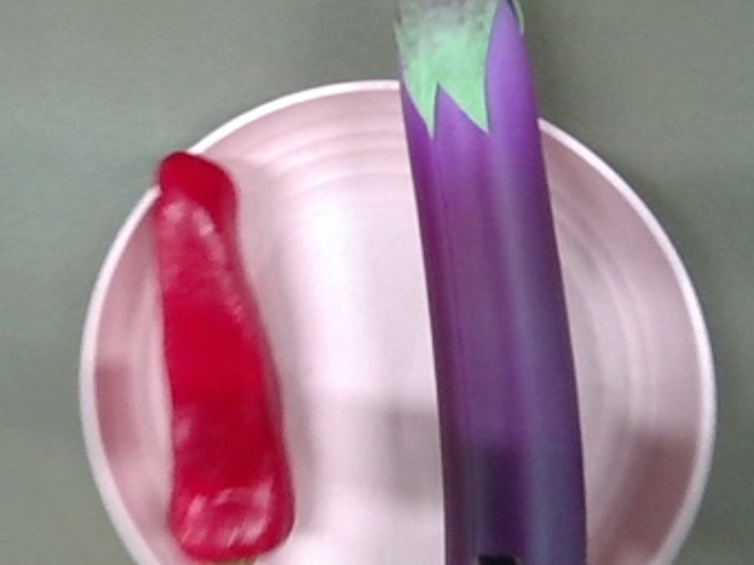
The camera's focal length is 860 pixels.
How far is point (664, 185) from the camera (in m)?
0.273
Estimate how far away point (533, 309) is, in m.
0.229
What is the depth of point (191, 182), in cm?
27.0
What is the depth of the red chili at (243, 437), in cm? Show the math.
Actual size ≈ 3.5 cm
Edge pixels: (172, 441), (282, 435)
Size in pixels = sqrt((282 - 172)^2 + (441 - 435)^2) = 110 px
Depth = focal length * actual size / size in pixels = 860 * 3.5 / 110 = 27.4 cm
